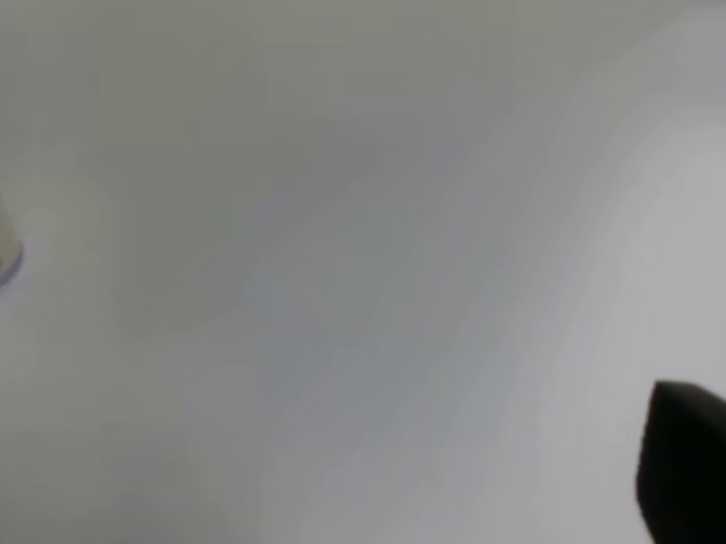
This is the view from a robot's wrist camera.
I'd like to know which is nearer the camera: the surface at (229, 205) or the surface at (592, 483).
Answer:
The surface at (592, 483).
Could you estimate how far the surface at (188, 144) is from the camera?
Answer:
48.6 centimetres.
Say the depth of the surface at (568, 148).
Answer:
49.8 centimetres.
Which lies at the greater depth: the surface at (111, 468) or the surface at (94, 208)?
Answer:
The surface at (94, 208).
